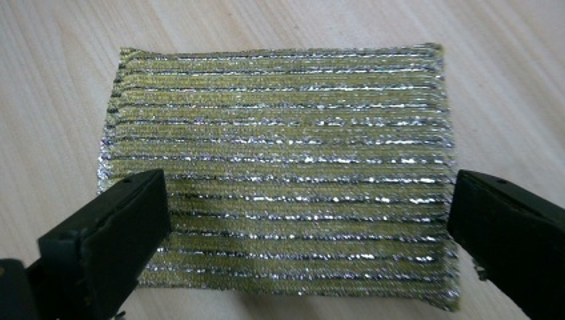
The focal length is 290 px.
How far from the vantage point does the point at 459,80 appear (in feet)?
0.368

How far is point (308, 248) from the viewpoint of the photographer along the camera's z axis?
10.7cm

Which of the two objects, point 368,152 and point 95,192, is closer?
point 368,152

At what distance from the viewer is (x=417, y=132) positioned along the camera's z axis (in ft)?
0.361

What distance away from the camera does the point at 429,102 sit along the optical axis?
11.2 centimetres

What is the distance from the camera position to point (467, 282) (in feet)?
0.340

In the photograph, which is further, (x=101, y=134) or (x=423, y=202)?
(x=101, y=134)

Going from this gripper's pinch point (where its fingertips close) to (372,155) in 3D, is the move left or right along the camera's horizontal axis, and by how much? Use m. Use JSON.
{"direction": "right", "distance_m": 0.021}

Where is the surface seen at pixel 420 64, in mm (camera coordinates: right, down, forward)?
(55, -38, 114)

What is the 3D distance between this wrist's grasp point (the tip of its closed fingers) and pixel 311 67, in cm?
4.4

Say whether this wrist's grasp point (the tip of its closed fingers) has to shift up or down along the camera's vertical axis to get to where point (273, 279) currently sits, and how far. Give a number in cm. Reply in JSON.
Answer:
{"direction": "down", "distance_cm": 3.7}

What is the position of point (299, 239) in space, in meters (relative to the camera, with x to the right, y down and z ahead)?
(0.006, 0.029, 0.107)

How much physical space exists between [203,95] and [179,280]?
0.071m

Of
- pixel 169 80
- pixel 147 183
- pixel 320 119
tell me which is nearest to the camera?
pixel 147 183

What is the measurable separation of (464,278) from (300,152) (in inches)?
2.96

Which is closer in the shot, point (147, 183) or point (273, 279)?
point (147, 183)

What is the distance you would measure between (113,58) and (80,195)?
60 mm

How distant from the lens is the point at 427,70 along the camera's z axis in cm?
11.3

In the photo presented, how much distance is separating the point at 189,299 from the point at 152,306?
0.015 metres

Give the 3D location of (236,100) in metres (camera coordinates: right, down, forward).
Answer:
(-0.016, -0.021, 0.102)

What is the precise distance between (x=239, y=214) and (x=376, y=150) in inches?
1.97

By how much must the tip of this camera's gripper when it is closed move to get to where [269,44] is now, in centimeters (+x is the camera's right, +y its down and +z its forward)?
(-1.4, -5.4, 0.7)

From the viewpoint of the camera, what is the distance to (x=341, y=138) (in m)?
0.097

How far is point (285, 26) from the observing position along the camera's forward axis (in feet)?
0.393

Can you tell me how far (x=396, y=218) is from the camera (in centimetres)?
10.6

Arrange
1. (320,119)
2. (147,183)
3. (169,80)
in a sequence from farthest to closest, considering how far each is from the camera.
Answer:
(169,80)
(320,119)
(147,183)
